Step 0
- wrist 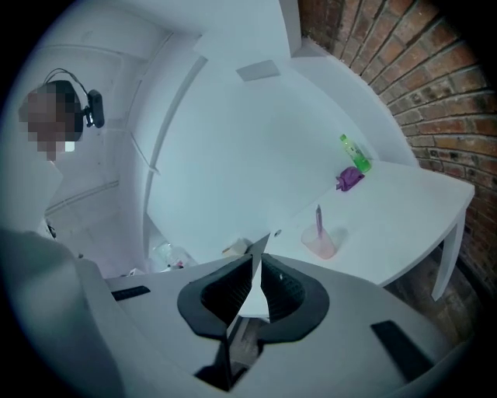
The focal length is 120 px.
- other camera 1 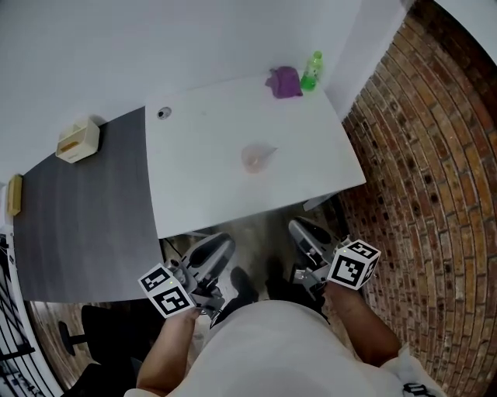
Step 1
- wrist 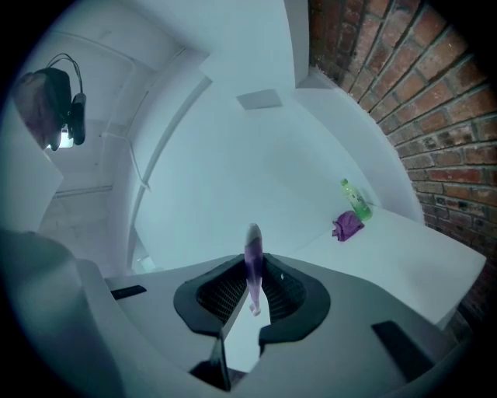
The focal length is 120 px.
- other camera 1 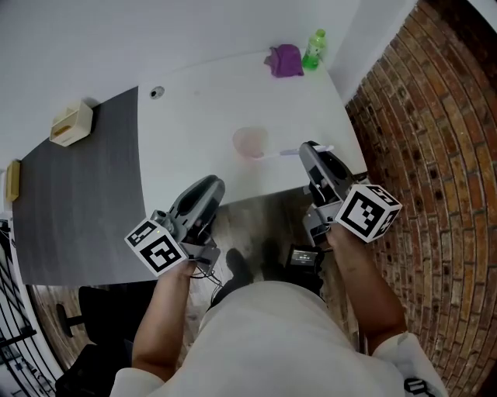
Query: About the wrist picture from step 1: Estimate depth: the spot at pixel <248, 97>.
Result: 488 mm
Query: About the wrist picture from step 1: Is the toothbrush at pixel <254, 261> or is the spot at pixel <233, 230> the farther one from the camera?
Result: The spot at pixel <233, 230>
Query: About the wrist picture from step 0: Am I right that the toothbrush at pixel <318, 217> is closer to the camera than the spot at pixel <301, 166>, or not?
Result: Yes
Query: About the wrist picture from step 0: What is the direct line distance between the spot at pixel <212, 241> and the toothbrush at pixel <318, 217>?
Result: 1092 mm
